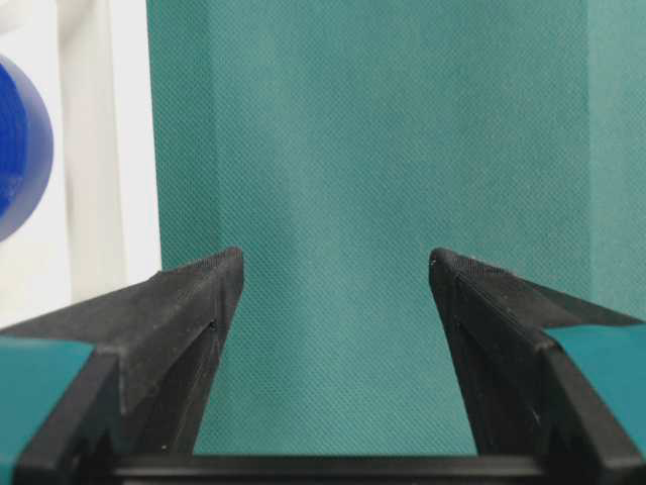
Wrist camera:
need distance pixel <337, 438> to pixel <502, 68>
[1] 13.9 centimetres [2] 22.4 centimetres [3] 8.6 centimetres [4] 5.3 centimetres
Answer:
1
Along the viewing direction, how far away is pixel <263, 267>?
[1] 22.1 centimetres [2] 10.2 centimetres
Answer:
1
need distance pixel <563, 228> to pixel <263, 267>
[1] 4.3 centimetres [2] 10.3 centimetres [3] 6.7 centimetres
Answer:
2
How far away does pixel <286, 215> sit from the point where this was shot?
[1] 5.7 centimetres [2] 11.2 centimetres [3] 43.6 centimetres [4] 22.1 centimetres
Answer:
4
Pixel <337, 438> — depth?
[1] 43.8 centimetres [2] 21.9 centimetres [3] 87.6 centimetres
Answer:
2
